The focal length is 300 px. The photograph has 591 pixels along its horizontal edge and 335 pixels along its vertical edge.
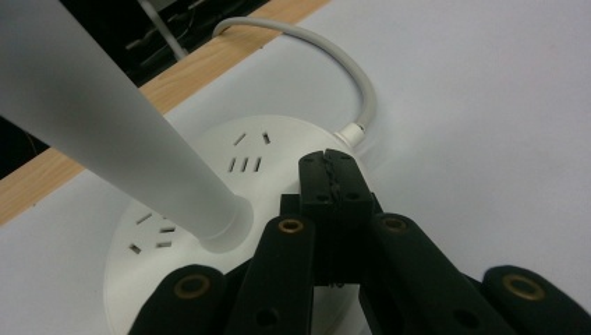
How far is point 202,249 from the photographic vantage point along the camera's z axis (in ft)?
0.38

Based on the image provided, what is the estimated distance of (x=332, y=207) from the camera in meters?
0.07

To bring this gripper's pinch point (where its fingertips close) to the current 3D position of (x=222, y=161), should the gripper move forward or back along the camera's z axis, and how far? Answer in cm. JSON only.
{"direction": "forward", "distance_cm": 2.5}

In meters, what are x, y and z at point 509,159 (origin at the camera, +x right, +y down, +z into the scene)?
(0.092, -0.003, 0.128)

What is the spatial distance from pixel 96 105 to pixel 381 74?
0.15 m

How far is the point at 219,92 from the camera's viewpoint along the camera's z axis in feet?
0.71

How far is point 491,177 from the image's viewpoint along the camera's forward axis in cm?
12.7

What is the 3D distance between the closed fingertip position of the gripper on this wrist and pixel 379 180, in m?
0.04

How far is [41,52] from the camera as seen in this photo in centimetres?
5.2

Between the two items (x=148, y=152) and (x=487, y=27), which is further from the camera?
(x=487, y=27)

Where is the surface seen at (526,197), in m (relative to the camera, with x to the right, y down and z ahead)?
(0.092, 0.012, 0.118)

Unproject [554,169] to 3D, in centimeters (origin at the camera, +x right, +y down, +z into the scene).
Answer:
(10.5, 0.1, 12.1)

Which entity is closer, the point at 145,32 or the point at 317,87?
the point at 317,87

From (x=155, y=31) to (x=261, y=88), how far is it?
1580 millimetres

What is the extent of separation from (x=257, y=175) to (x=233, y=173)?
0.038 feet

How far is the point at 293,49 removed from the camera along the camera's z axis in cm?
21.9

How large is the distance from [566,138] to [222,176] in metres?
0.15

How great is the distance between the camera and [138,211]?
136 mm

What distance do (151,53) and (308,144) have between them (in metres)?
1.67

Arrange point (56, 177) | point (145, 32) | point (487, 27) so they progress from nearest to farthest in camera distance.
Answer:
point (487, 27) < point (56, 177) < point (145, 32)

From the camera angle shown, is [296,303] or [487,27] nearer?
[296,303]

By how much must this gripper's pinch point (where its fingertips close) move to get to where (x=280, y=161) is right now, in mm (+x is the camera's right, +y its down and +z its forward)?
(-16, -9, 14)

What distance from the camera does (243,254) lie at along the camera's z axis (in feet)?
0.36

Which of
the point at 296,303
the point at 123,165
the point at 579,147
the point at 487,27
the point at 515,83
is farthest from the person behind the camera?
the point at 487,27

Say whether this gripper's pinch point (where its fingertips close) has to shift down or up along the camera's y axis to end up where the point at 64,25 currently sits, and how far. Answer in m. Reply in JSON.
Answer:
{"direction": "up", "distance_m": 0.032}

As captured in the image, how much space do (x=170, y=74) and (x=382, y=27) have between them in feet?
0.66

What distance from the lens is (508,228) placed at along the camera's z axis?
114 millimetres
